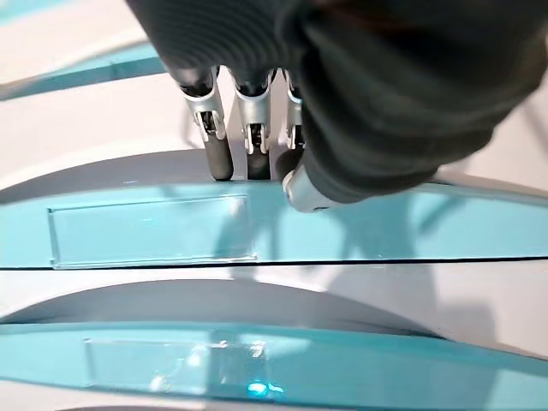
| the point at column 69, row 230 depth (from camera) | 13 centimetres. |
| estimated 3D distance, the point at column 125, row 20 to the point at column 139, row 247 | 14 centimetres. |
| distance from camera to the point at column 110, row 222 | 12 centimetres. |
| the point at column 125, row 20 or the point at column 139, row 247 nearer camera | The point at column 139, row 247. |
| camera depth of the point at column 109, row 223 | 12 centimetres. |
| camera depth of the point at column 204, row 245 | 11 centimetres. |
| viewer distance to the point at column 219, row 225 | 11 centimetres. |
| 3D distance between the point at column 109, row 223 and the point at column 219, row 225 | 5 centimetres. |
